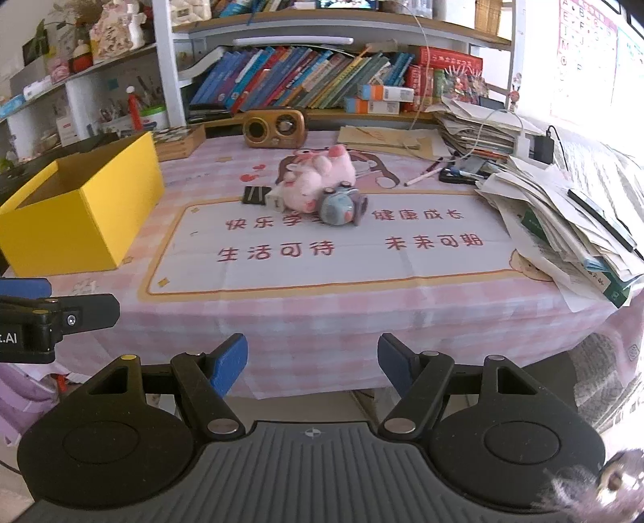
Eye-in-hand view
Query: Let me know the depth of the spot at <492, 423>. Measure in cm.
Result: 5.1 cm
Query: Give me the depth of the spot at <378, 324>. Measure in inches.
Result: 11.3 in
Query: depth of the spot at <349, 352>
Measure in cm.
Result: 31.6 cm
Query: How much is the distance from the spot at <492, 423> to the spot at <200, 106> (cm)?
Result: 89.7 cm
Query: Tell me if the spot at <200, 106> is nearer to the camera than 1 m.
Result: yes
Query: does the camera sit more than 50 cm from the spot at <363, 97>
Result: yes
